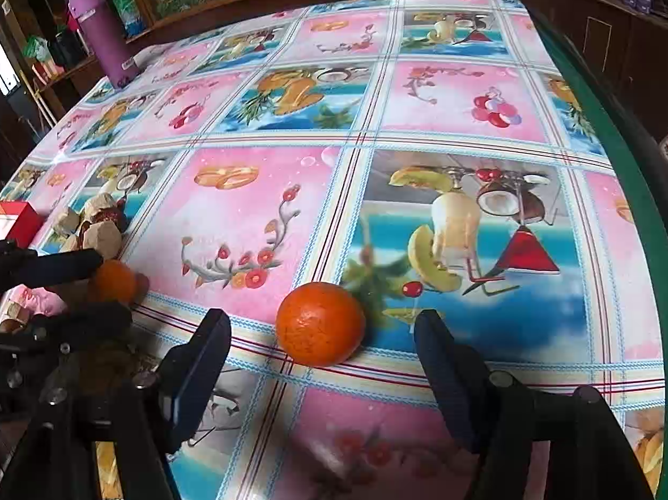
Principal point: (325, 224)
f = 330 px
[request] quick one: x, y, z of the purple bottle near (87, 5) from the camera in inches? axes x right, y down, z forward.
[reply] (-15.9, -15.1, 14.0)
